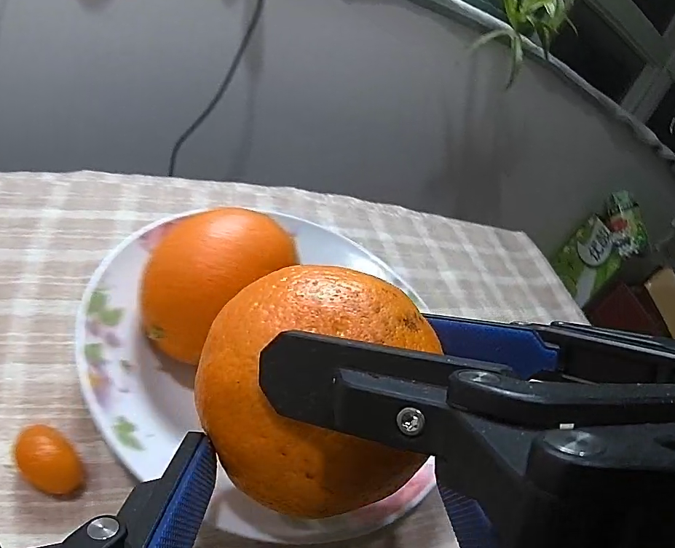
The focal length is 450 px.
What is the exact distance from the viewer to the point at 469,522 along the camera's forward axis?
0.266 feet

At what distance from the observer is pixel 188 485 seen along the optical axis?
87 mm

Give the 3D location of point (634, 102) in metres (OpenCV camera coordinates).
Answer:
(1.328, -0.812, 1.588)

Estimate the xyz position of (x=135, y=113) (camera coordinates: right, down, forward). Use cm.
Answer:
(-19.9, -16.5, 39.5)

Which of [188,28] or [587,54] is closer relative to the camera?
[188,28]

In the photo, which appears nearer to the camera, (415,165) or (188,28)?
(188,28)

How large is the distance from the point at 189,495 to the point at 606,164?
0.813 meters

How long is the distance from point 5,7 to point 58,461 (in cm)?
39.0

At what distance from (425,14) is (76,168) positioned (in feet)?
1.312

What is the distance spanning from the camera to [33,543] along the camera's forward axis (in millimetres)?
112

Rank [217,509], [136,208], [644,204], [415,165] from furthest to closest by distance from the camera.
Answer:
[644,204]
[415,165]
[136,208]
[217,509]

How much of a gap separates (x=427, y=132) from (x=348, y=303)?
0.476 metres

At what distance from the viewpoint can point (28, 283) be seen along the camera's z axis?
0.192m

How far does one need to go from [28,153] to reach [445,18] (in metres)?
0.460

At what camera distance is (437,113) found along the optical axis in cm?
51.7

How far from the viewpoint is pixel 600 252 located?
732 mm

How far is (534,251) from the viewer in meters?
0.443

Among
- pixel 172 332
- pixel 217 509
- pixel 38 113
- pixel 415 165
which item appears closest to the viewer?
pixel 217 509

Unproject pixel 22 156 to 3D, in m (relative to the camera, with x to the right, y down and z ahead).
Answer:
(-0.324, -0.133, 0.370)

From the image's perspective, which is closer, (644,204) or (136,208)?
(136,208)

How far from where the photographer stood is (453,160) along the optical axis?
22.89 inches

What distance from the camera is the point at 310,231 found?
10.22 inches

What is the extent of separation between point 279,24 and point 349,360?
0.398 m
